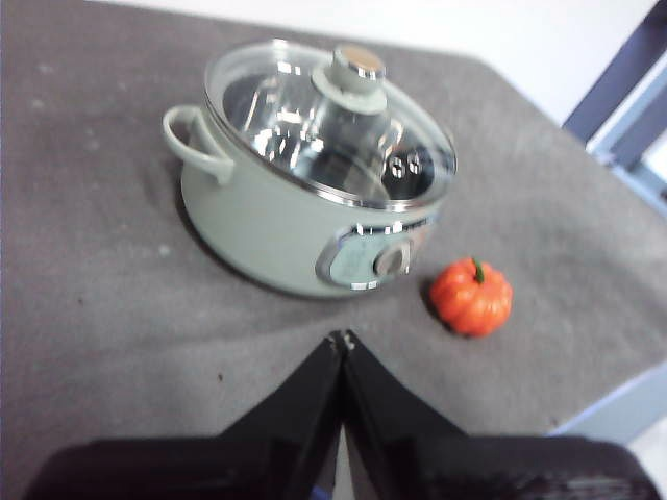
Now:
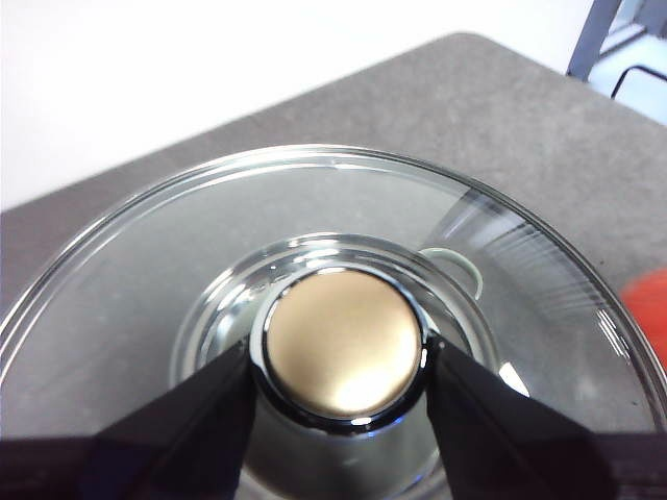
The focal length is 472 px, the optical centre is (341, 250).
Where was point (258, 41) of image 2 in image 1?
out of view
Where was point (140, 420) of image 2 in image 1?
on the gripper
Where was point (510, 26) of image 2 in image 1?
[513, 77]
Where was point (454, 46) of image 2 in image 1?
[468, 62]
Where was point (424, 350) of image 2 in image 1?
moved
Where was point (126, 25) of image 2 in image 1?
out of view
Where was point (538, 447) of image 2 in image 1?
on the gripper
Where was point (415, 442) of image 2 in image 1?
out of view
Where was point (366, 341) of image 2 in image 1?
out of view
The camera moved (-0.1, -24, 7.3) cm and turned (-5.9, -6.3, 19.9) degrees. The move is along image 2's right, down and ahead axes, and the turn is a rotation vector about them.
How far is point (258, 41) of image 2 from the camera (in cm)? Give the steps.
Match in image 1: out of view, so can't triangulate
Depth ≈ 73.0 cm
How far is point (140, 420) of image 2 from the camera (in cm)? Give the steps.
Match in image 1: it moves with the camera, so can't triangulate
Depth ≈ 8.5 cm
